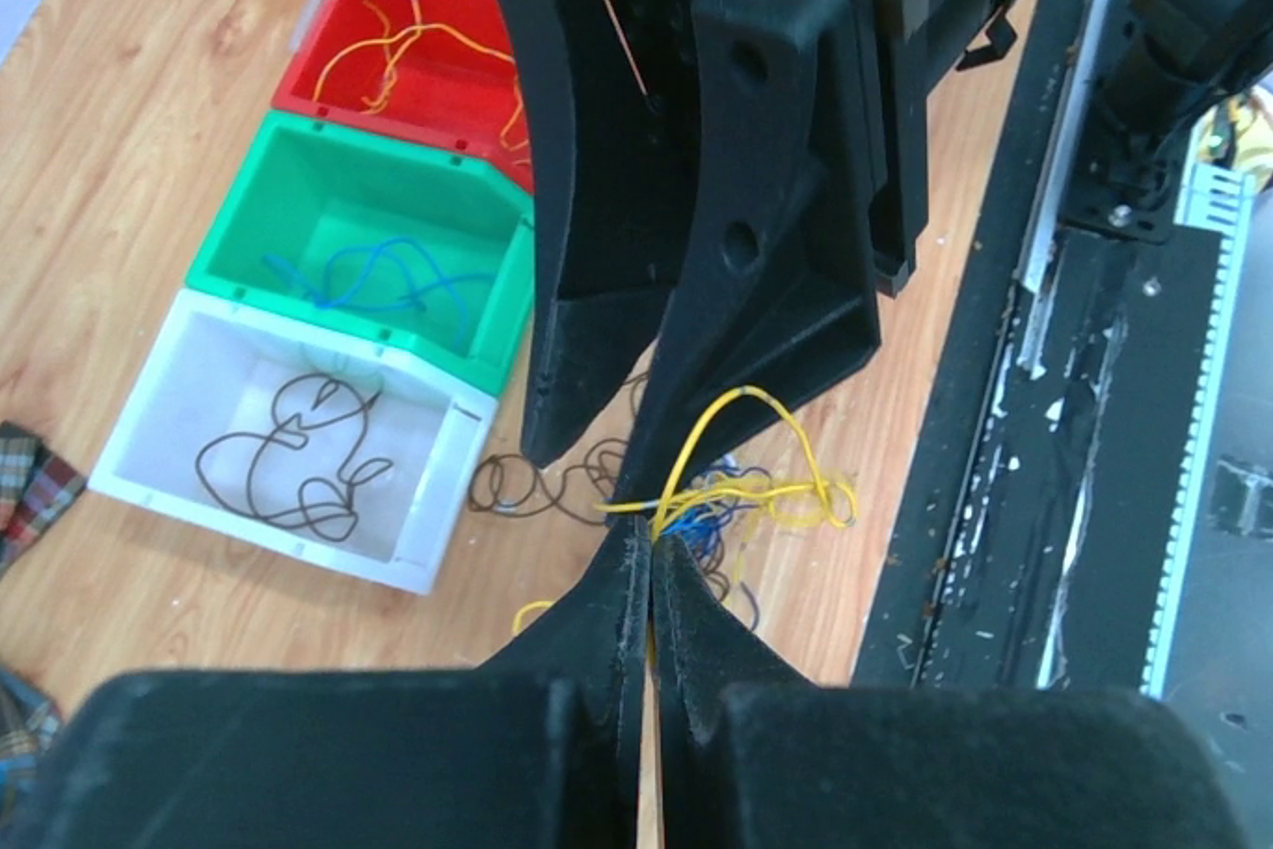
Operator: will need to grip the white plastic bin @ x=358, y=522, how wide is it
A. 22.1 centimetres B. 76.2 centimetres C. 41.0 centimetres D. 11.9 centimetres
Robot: D
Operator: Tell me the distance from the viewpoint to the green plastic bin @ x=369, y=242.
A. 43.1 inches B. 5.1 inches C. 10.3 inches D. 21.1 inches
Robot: D
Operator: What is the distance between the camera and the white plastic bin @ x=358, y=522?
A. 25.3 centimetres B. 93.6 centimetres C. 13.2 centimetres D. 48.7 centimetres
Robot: D
